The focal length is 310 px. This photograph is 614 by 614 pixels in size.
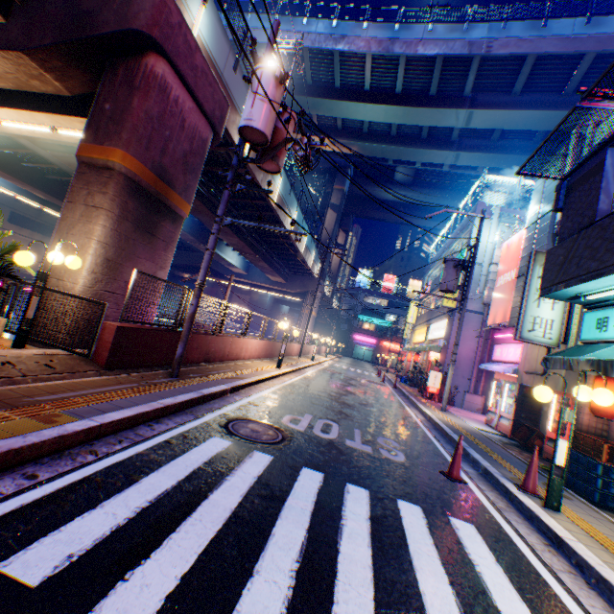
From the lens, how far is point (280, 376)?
43.9ft

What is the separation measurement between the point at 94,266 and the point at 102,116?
385 cm

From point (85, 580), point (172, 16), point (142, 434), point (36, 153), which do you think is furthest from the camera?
point (36, 153)

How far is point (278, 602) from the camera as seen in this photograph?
90.9 inches

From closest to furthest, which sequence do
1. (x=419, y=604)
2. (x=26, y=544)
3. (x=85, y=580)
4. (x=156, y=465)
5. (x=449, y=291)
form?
(x=85, y=580)
(x=26, y=544)
(x=419, y=604)
(x=156, y=465)
(x=449, y=291)

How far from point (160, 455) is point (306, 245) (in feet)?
90.6

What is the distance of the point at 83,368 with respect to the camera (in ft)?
19.7

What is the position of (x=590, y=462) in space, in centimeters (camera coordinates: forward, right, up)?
(627, 579, -318)

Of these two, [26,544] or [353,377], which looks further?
[353,377]

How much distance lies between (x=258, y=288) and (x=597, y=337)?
122ft

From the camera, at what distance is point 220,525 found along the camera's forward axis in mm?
2988

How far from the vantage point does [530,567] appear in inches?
143

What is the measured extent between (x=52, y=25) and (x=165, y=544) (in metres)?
11.8

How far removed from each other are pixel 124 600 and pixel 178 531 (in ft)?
2.43

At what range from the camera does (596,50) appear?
20172 millimetres

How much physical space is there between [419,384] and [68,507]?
24737 mm

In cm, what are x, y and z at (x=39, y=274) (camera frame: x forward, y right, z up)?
(598, -520, 63)

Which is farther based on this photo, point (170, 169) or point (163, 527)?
point (170, 169)

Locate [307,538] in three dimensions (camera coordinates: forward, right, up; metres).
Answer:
(3.12, 0.00, -2.35)

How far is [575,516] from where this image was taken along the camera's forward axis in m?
5.03

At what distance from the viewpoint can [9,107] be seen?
965 cm

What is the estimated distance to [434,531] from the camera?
389cm

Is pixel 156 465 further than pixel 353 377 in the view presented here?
No
